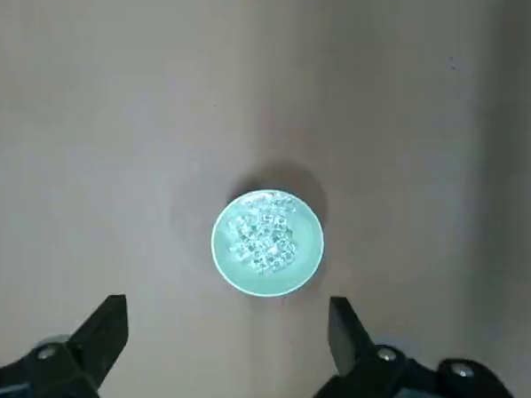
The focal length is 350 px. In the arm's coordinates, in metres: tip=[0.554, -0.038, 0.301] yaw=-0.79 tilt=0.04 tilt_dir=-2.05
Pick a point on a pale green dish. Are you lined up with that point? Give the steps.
Pale green dish: at (279, 282)
Going straight down, the gripper lands at: (242, 196)
Error right in the picture ≈ 0.044 m
Error up in the picture ≈ -0.112 m
Picture right, in the arm's axes = (cos(yaw), sin(yaw)) = (cos(-0.79), sin(-0.79)) = (0.704, -0.710)
Picture up, in the arm's axes = (-sin(yaw), cos(yaw)) = (0.710, 0.704)
Move = error right · picture right + error up · picture up = 0.044 · (0.704, -0.710) + (-0.112) · (0.710, 0.704) = (-0.049, -0.110) m
Goal = tip + move = (0.554, -0.038) + (-0.049, -0.110) = (0.505, -0.148) m
Length of the move = √((-0.049)² + (-0.110)²) = 0.120 m
Lined up (within 0.02 m)? 0.120 ≥ 0.02, so no
